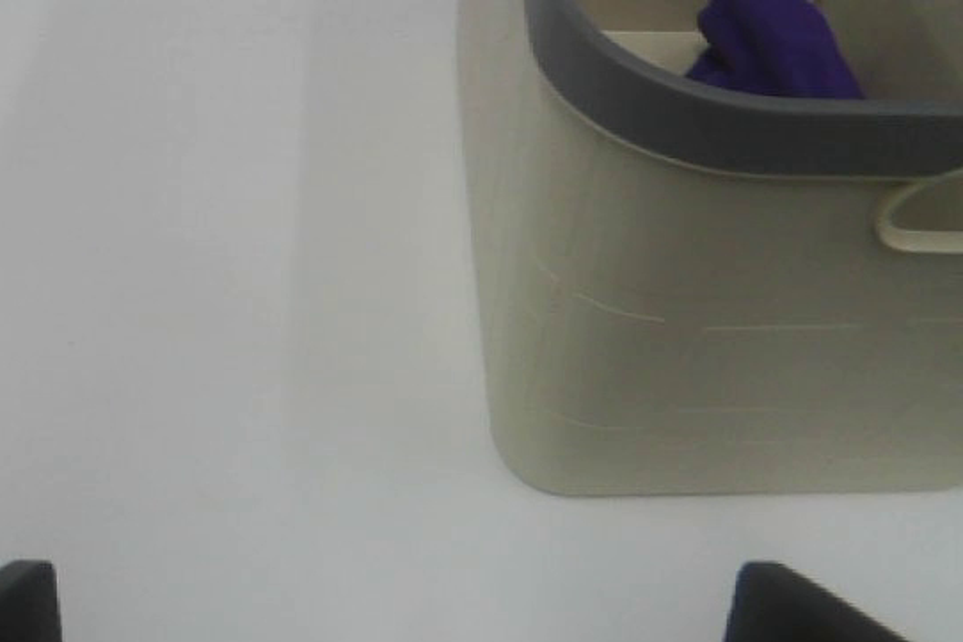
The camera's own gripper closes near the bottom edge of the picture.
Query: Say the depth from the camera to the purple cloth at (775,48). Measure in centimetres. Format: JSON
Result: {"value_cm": 41.9}
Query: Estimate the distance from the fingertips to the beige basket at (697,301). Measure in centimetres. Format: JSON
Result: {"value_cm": 15.7}
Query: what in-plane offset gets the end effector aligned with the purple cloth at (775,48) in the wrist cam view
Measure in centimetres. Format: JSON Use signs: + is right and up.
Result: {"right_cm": 18.5, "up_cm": 7.4}
